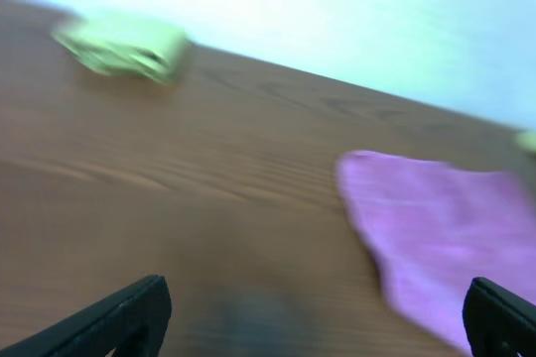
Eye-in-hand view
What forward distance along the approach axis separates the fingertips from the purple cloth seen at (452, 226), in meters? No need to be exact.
0.25
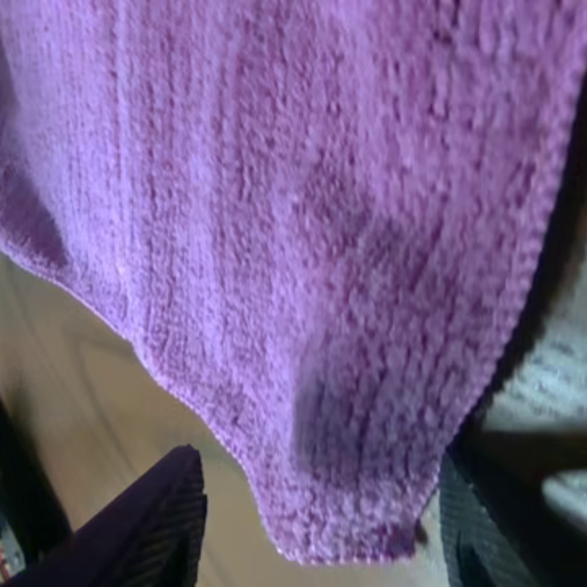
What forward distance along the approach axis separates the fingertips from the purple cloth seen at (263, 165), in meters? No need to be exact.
0.04
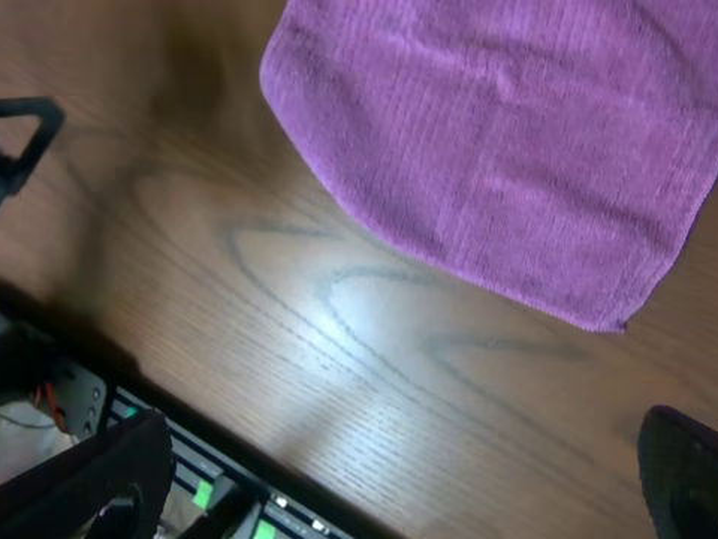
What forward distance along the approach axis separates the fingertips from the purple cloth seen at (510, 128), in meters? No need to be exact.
0.26
